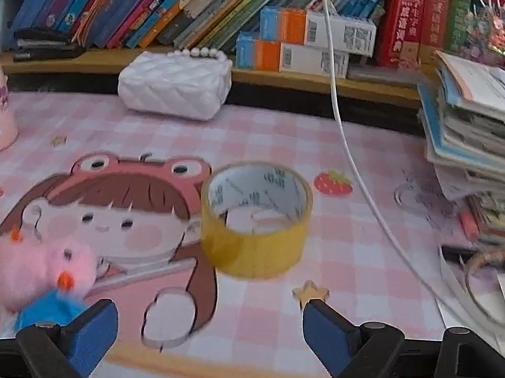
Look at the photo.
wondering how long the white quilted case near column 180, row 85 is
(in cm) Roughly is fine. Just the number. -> 13
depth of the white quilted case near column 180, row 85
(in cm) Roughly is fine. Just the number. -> 40
